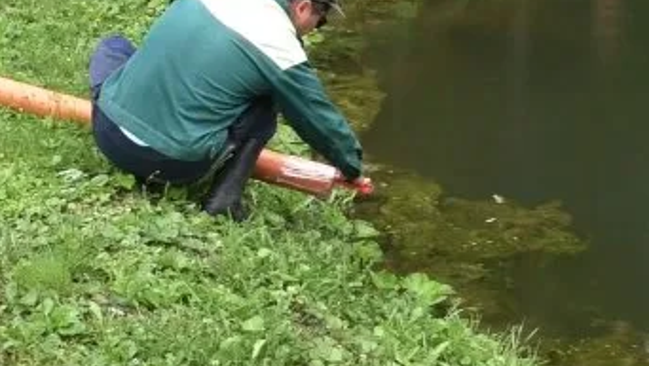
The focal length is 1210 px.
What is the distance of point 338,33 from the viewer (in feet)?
31.3

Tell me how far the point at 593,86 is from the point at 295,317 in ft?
14.8

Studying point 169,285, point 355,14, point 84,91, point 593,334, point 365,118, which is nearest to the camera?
point 169,285

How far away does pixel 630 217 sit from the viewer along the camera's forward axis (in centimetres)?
635

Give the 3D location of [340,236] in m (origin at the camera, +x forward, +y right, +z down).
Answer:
(5.49, 0.07, 0.24)

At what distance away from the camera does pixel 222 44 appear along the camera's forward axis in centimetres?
468

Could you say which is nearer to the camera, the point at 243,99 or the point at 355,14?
the point at 243,99

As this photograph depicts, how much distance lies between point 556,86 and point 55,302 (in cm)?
503

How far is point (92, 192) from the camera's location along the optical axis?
16.3 feet

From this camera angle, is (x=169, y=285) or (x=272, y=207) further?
(x=272, y=207)

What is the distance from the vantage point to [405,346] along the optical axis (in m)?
4.38

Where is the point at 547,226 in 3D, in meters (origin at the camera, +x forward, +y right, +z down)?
(6.21, 1.13, 0.22)

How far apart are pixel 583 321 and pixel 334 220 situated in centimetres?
118

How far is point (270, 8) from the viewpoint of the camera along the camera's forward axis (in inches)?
187

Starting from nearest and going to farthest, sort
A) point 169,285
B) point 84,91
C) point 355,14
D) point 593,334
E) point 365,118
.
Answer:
point 169,285
point 593,334
point 84,91
point 365,118
point 355,14

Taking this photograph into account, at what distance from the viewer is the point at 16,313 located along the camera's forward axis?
13.2ft

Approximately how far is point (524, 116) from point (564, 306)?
251 cm

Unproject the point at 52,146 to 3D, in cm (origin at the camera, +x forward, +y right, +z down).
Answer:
(538, -122, -16)

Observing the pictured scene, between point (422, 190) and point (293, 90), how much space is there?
206cm

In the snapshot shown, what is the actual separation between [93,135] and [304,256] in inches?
42.3

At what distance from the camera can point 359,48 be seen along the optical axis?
9.16 m

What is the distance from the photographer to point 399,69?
28.6 ft
